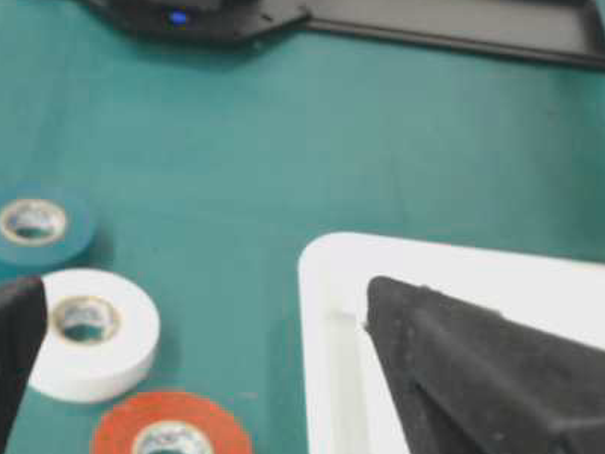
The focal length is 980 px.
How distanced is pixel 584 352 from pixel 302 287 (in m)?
0.390

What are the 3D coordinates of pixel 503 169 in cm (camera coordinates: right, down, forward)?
(13.7, -3.9, 68.3)

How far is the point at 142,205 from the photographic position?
1.895ft

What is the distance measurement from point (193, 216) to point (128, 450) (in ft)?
0.615

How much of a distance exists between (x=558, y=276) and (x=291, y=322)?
0.148 meters

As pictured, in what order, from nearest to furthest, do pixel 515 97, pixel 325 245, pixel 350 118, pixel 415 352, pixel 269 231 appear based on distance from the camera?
pixel 415 352, pixel 325 245, pixel 269 231, pixel 350 118, pixel 515 97

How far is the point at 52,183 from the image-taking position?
0.576 metres

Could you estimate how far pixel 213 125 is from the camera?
2.148 ft

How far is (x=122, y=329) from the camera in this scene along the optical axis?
18.21 inches

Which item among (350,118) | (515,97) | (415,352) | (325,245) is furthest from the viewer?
(515,97)

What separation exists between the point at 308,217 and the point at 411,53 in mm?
241

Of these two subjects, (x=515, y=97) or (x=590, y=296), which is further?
(x=515, y=97)

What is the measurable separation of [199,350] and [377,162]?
0.218 m

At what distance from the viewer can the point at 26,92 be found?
64.1 cm

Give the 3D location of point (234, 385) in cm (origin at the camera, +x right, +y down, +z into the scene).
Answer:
(-3.4, 7.9, 48.7)

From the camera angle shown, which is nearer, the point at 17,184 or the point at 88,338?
the point at 88,338

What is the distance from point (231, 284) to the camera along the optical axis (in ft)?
1.778

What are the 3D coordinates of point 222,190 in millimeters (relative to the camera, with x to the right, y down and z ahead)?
(-49, -22, 604)

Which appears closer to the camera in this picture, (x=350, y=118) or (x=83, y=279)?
(x=83, y=279)

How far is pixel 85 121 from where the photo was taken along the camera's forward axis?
631mm

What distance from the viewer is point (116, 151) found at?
0.612 meters

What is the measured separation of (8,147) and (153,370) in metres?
0.196

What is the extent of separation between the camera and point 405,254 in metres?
0.532
